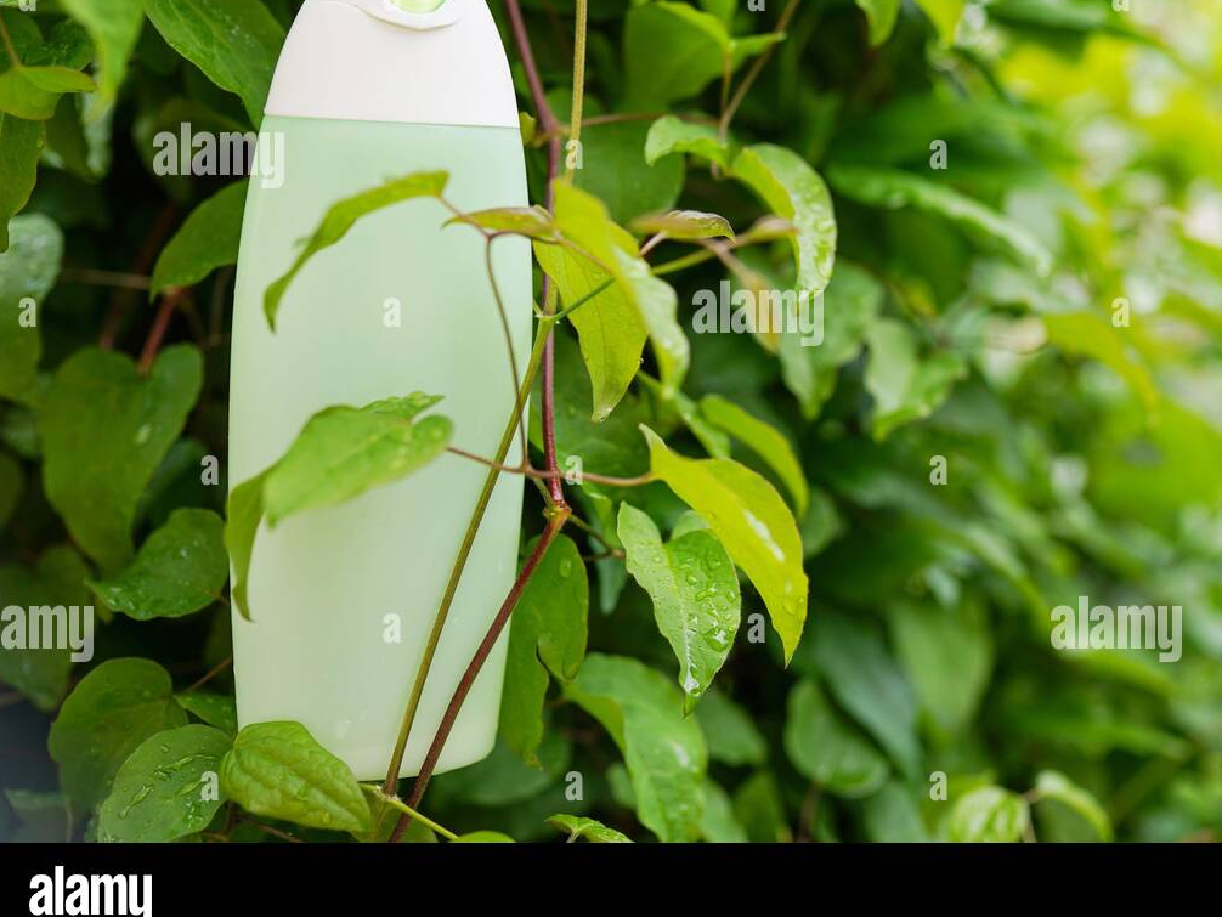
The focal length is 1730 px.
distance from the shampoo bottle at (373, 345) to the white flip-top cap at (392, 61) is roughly 7.1cm
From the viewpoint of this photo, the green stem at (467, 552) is 44.6cm away.
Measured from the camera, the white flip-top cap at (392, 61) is 43.1cm away.
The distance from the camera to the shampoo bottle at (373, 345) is 43.6cm.
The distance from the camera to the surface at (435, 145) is 43.6cm.
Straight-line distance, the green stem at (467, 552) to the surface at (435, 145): 10.4cm.
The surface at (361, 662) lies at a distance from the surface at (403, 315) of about 8.9cm.
